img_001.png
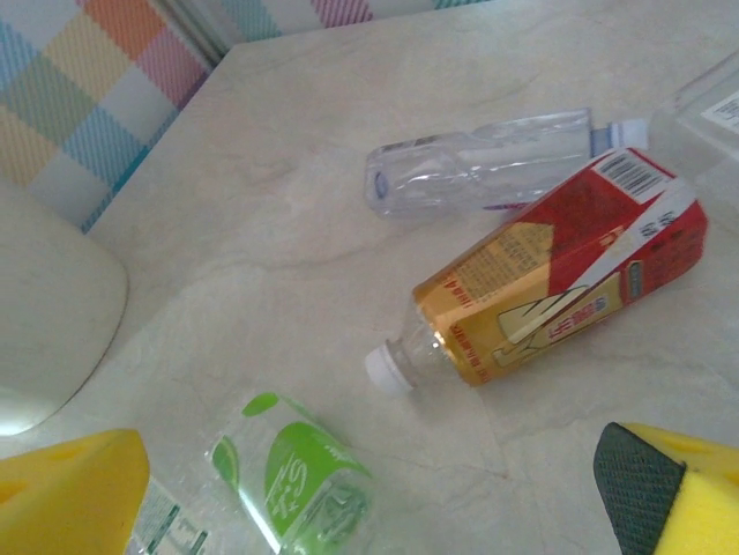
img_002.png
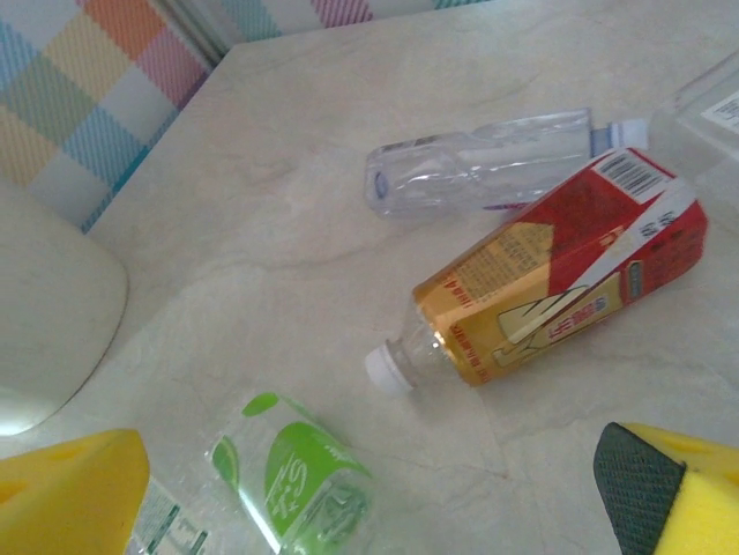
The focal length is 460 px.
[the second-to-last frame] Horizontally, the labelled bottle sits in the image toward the right.
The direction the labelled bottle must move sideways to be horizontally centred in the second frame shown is left.
